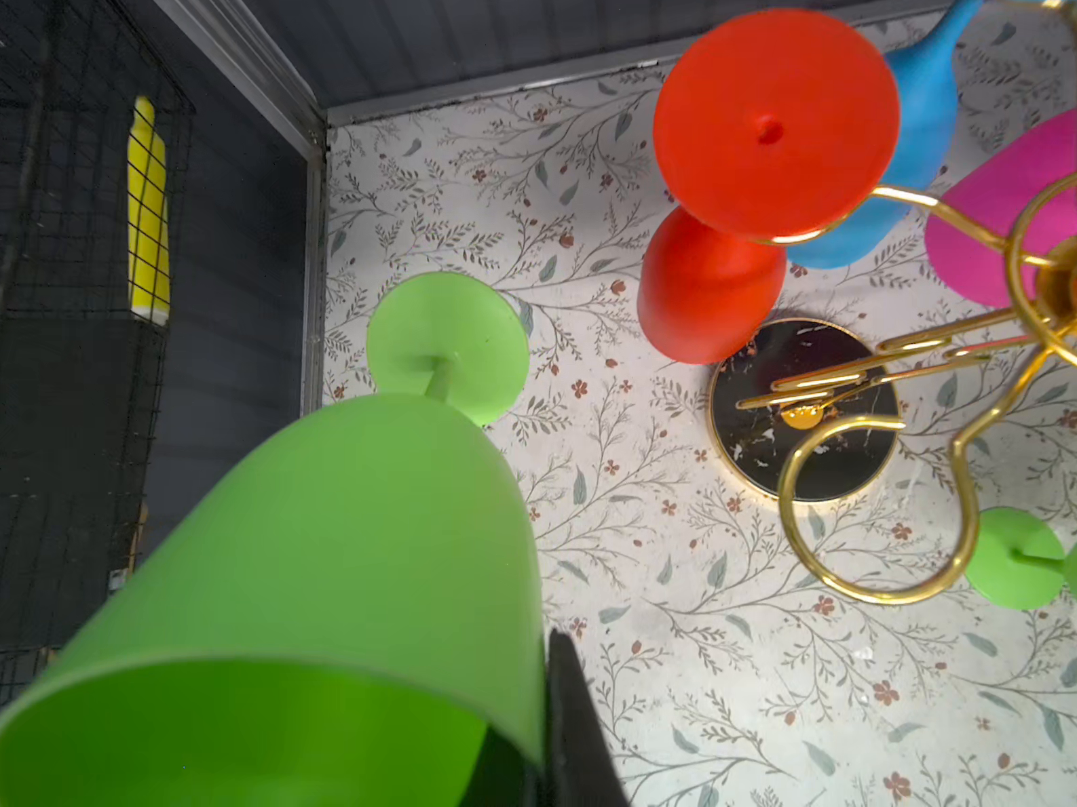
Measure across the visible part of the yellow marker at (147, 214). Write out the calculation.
True size ≈ 12.1 cm
Opposite edges: (146, 97), (149, 319)
Size in the image = √((149 − 146)² + (319 − 97)²) = 222 px
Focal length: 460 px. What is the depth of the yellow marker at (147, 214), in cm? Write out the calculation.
Distance from the camera = focal length × true size / size in the image = 460 × 12.1 / 222 = 25.1 cm
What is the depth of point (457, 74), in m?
0.555
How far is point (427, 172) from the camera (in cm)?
52.7
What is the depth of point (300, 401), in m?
0.556
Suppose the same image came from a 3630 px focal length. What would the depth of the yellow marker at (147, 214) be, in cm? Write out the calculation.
Distance from the camera = focal length × true size / size in the image = 3630 × 12.1 / 222 = 197.9 cm
